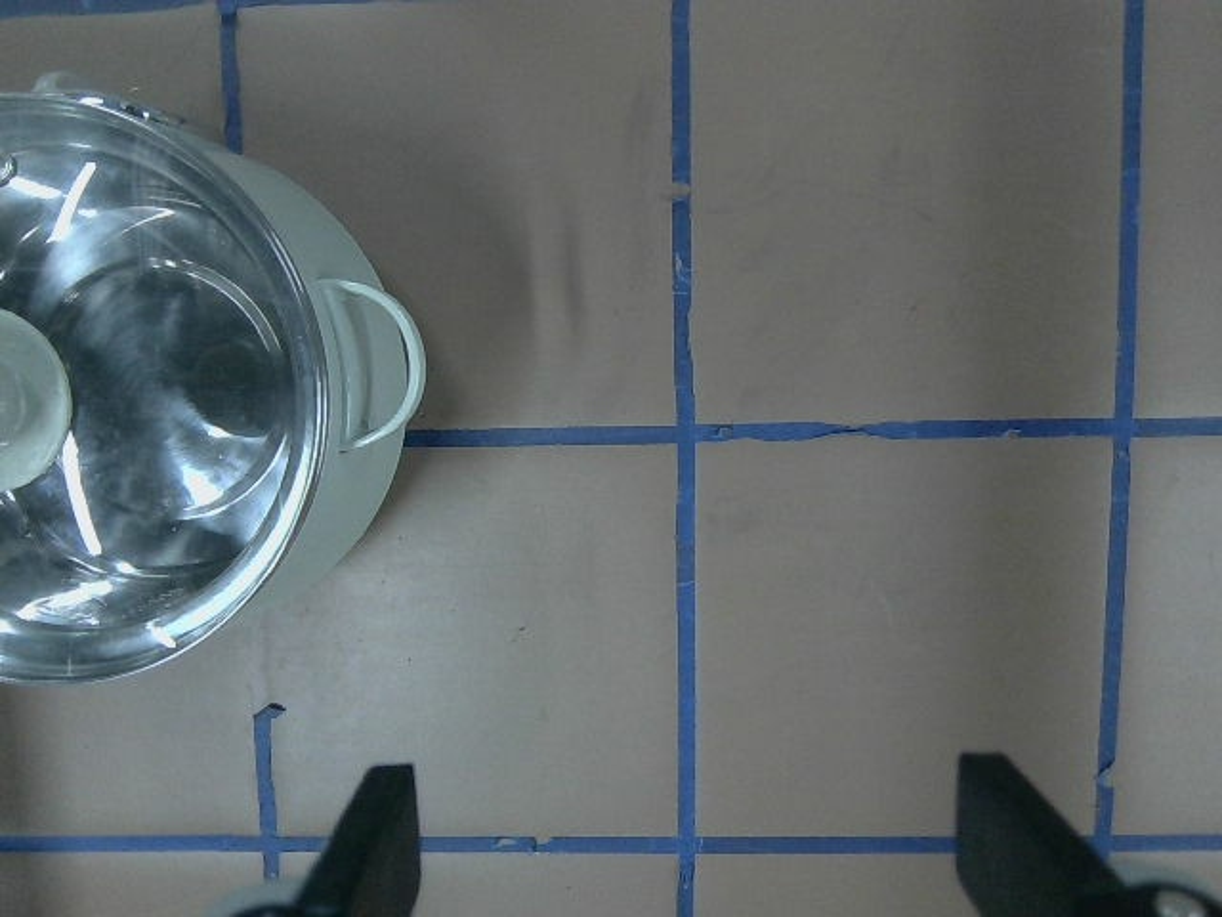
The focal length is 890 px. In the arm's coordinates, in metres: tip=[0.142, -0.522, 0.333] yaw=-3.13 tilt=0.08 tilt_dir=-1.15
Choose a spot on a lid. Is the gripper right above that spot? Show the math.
Lid: at (163, 367)
Going straight down, the gripper lands at: (658, 540)
Error right in the picture ≈ -0.250 m
Error up in the picture ≈ 0.099 m
Picture right, in the arm's axes = (cos(yaw), sin(yaw)) = (cos(-3.13), sin(-3.13)) = (-1.000, -0.012)
Picture up, in the arm's axes = (-sin(yaw), cos(yaw)) = (0.012, -1.000)
Move = error right × picture right + error up × picture up = -0.250 × (-1.000, -0.012) + 0.099 × (0.012, -1.000) = (0.251, -0.096) m
New position = tip + move = (0.142, -0.522) + (0.251, -0.096) = (0.393, -0.618) m
Length of the move = √(0.251² + (-0.096)²) = 0.269 m
Lined up (within 0.02 m)? 0.269 ≥ 0.02, so no
